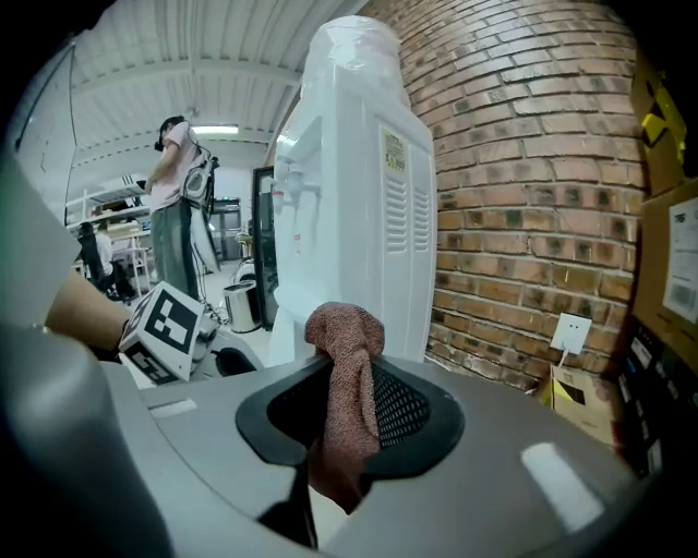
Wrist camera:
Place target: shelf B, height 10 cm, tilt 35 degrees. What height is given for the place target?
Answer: The height given for the place target is 10 cm.
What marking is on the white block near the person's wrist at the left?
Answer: Black-and-white square marker patterns
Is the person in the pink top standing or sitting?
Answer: Standing
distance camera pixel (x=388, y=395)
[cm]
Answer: 7.3 centimetres
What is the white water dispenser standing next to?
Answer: The water dispenser is standing next to a brick wall.
